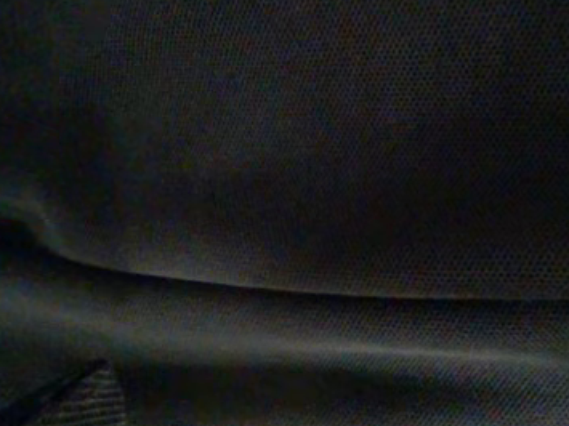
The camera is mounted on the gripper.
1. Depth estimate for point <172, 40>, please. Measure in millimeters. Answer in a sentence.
Point <172, 40> sits 109 millimetres from the camera.
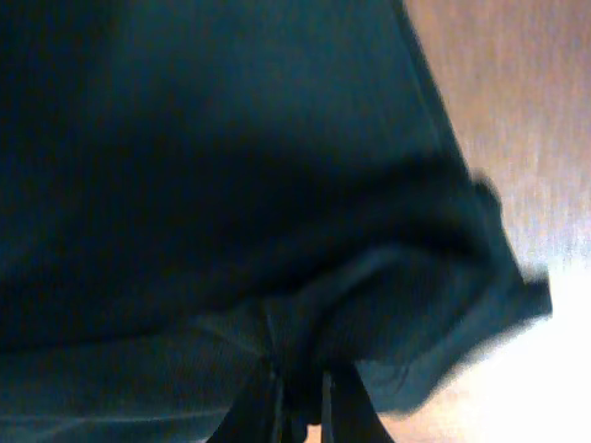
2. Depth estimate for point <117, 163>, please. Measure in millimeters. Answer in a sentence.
Point <117, 163> sits 186 millimetres from the camera.
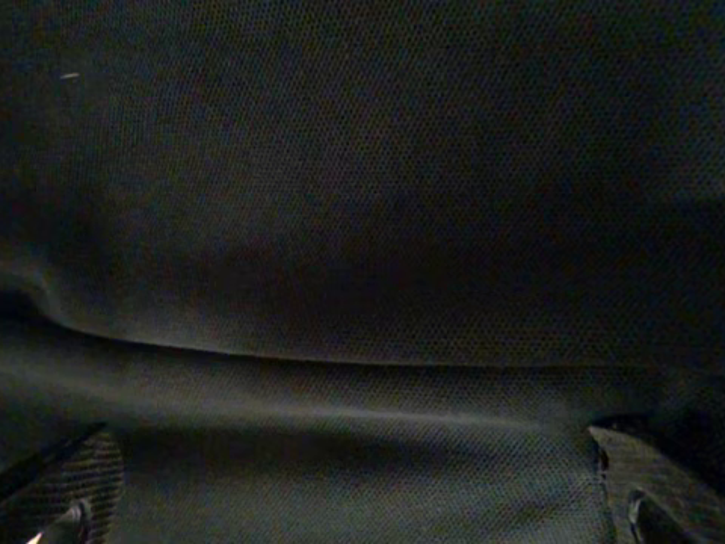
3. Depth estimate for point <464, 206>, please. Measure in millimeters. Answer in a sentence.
Point <464, 206> sits 90 millimetres from the camera.
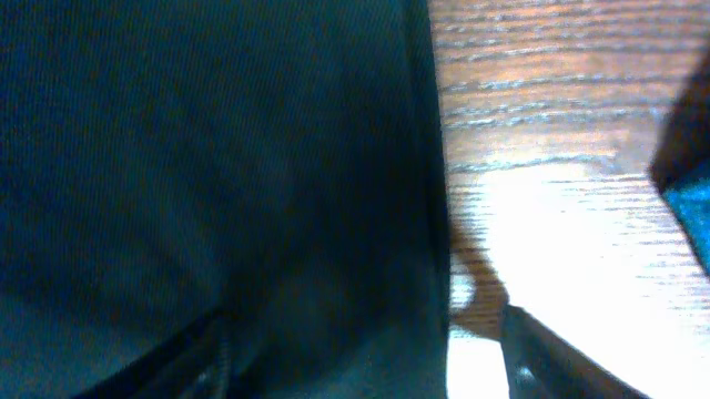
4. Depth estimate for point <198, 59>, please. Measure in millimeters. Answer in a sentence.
Point <198, 59> sits 79 millimetres from the camera.
